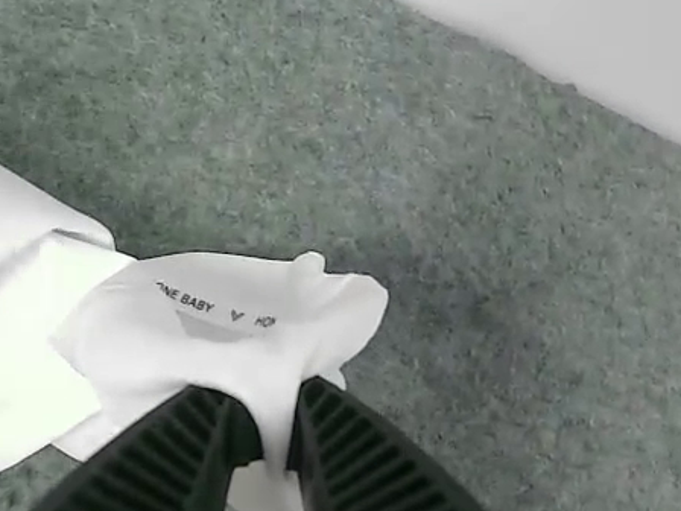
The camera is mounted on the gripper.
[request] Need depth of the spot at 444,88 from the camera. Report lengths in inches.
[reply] 13.6 inches.
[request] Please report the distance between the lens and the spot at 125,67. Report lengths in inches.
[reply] 11.8 inches.
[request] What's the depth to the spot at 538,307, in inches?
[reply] 13.2 inches.
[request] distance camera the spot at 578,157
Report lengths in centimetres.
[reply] 36.3 centimetres.
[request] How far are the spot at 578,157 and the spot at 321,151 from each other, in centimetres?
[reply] 14.0 centimetres.
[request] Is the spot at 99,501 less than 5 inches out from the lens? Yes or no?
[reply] Yes.
